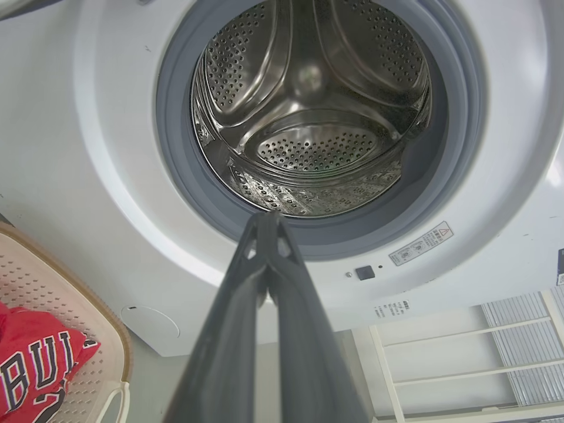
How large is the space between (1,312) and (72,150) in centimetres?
22.2

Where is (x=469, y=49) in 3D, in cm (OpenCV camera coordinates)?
(16.6, -14.4, 25.3)

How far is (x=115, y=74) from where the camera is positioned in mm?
297

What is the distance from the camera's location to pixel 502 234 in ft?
1.105

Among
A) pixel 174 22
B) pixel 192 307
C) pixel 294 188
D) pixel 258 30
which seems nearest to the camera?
pixel 174 22

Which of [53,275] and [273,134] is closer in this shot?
[53,275]

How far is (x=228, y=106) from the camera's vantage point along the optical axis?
694 mm

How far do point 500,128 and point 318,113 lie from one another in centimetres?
43.8

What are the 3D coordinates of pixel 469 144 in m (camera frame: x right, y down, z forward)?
(0.190, -0.068, 0.297)

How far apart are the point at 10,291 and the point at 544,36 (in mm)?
664

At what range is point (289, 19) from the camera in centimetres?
57.0

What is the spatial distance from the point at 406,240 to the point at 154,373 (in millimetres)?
568

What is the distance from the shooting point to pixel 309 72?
629 millimetres

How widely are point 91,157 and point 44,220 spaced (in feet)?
0.517

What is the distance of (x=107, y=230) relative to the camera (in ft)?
1.317

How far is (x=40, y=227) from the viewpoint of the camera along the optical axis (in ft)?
1.368

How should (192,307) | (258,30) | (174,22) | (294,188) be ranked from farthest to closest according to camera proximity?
(294,188) > (258,30) > (192,307) > (174,22)

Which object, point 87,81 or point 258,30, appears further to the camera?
point 258,30

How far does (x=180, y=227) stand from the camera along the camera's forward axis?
409 millimetres

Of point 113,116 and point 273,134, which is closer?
point 113,116

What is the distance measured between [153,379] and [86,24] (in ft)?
2.059

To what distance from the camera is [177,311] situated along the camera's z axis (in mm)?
492

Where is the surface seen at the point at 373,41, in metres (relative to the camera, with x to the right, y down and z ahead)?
(0.181, -0.339, 0.571)
